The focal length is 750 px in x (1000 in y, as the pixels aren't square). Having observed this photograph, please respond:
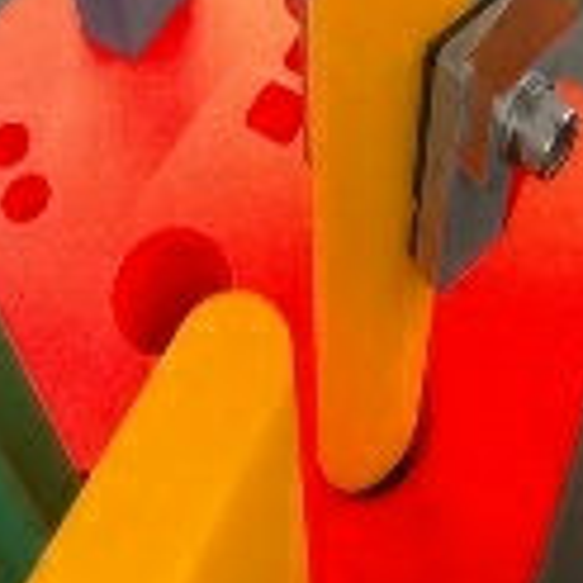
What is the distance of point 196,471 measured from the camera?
8.4 centimetres

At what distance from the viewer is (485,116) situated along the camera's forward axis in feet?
0.342

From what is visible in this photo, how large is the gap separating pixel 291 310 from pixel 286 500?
11.3 cm

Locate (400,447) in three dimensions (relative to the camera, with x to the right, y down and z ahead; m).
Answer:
(0.027, 0.029, 0.184)

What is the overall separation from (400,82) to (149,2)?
6.97 inches

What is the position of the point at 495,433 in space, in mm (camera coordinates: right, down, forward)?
(55, 29, 196)

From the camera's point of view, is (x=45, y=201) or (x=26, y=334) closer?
(x=26, y=334)

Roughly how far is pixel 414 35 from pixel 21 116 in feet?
0.608

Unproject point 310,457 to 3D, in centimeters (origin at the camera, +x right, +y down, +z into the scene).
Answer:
(0.5, 3.3, 19.7)

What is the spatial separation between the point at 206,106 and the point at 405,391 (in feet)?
0.408

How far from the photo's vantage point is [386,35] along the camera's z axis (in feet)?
0.363

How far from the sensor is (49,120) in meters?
0.258

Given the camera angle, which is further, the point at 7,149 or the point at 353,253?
the point at 7,149

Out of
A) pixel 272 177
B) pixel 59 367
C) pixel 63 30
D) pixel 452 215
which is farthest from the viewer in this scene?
pixel 63 30

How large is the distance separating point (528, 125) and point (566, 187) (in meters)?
0.142

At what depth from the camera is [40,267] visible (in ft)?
0.756

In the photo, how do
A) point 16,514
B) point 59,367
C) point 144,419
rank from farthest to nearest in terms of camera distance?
point 59,367
point 16,514
point 144,419

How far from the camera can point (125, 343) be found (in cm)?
21.7

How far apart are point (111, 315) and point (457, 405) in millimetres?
102

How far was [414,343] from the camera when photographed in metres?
0.157

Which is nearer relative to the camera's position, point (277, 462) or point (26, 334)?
point (277, 462)

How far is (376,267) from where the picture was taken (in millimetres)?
138

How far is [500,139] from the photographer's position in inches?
4.14
